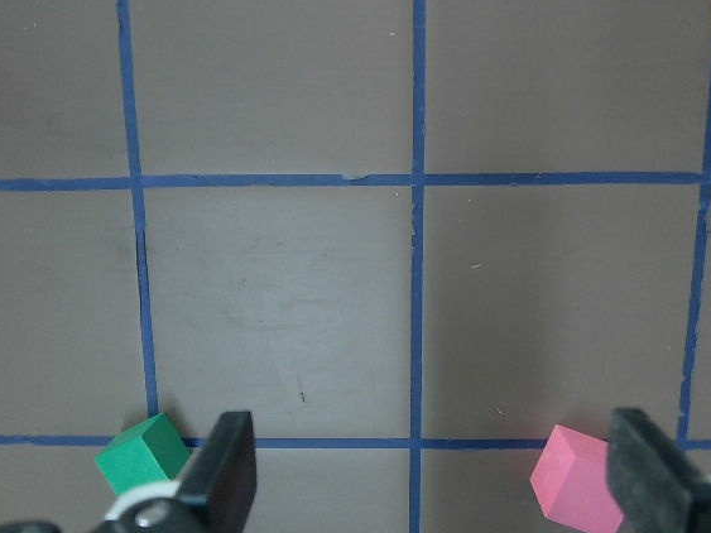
> Is the pixel column number of the pink cube at (x=577, y=483) higher than that of the image's centre column? Answer in JSON.
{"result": "yes"}
> Two claims: the green cube at (x=143, y=451) is to the left of the pink cube at (x=577, y=483), or the green cube at (x=143, y=451) is to the right of the pink cube at (x=577, y=483), from the camera's view. Which direction appears in the true claim: right or left? Answer in JSON.
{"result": "left"}
> If someone accidentally deleted half the image and the green cube at (x=143, y=451) survived, which half went, right or left? Answer in JSON.
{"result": "right"}
